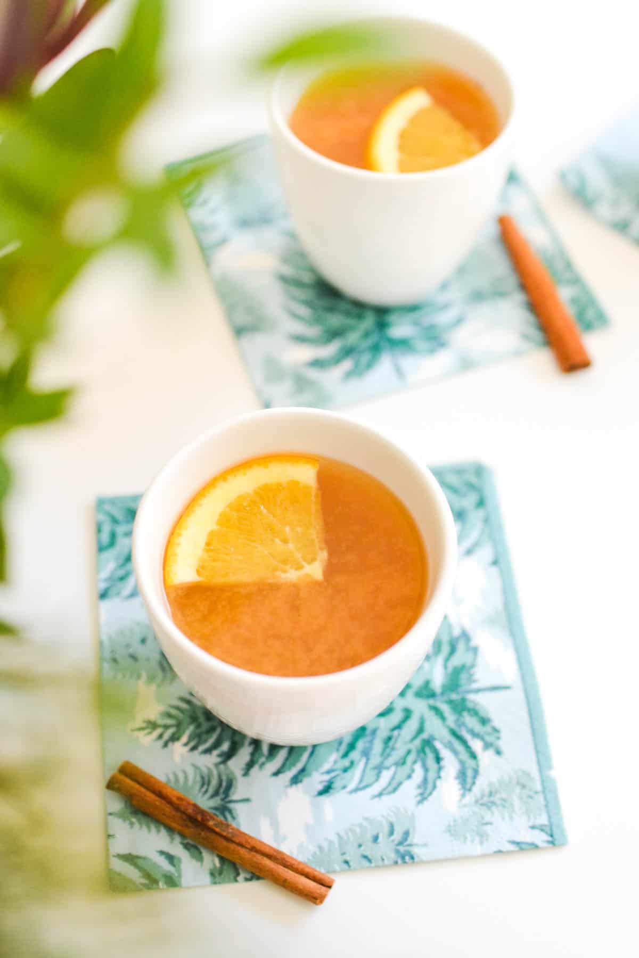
[INFO] the mug rim at pixel (x=295, y=682)_width: 86mm
[INFO] the cinnamon stick at pixel (x=218, y=833) aperture needed: 9mm
[INFO] length estimate for the cinnamon stick at pixel (x=218, y=833): 70mm
